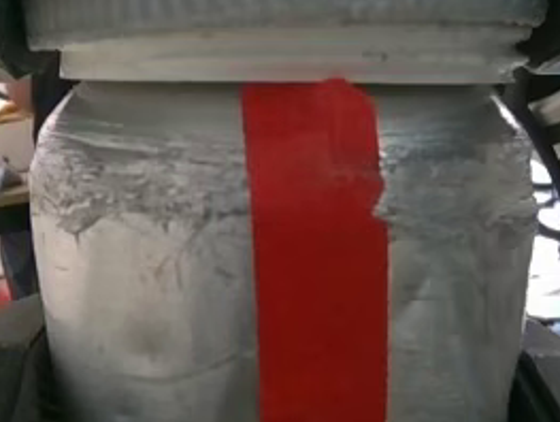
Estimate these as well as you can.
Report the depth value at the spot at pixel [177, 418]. The spot at pixel [177, 418] appears at a camera distance of 68 mm.
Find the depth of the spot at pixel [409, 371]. From the viewpoint of this photo, the spot at pixel [409, 371] is 67 mm away.
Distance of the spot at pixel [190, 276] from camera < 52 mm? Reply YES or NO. NO.
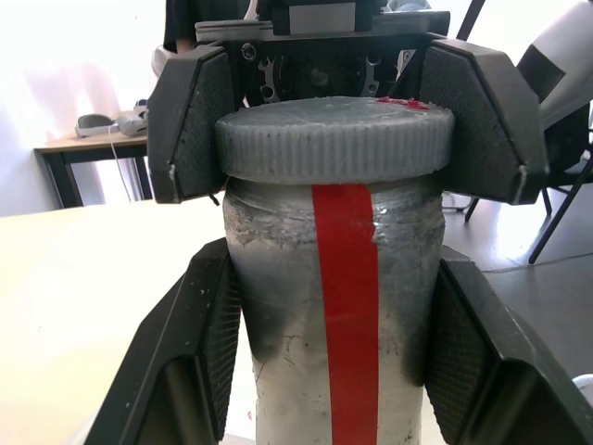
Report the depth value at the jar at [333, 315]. The jar at [333, 315] appears at a camera distance of 69 mm.
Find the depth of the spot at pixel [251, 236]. From the viewpoint of this photo, the spot at pixel [251, 236] is 70 mm away.
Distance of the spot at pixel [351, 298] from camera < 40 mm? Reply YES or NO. NO.
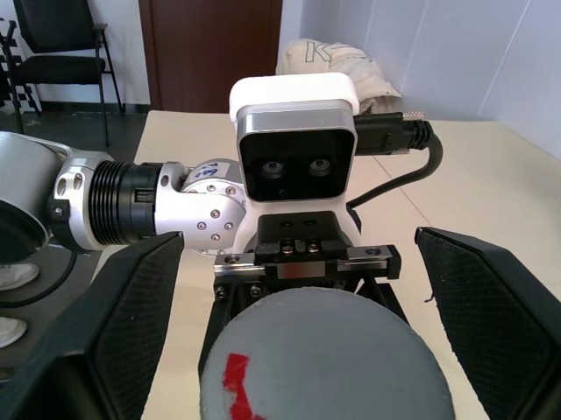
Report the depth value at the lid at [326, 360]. The lid at [326, 360] appears at a camera distance of 68 mm.
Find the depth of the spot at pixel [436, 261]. From the viewpoint of this photo, the spot at pixel [436, 261] is 93 mm away.
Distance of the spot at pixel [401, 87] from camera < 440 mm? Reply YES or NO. NO.
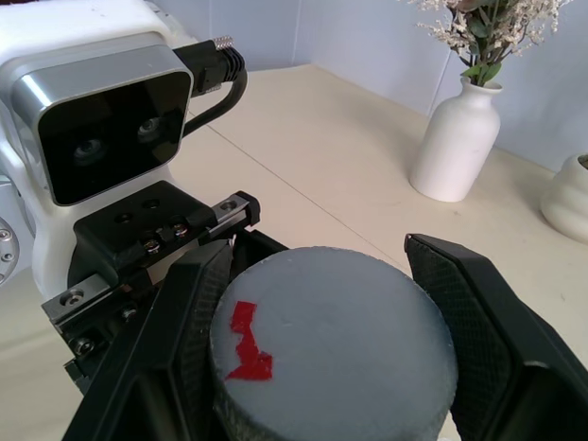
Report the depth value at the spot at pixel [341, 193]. The spot at pixel [341, 193] appears at a camera distance of 439 mm.
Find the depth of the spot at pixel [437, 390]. From the viewpoint of this photo, the spot at pixel [437, 390] is 65 mm away.
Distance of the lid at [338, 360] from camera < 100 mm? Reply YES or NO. YES.
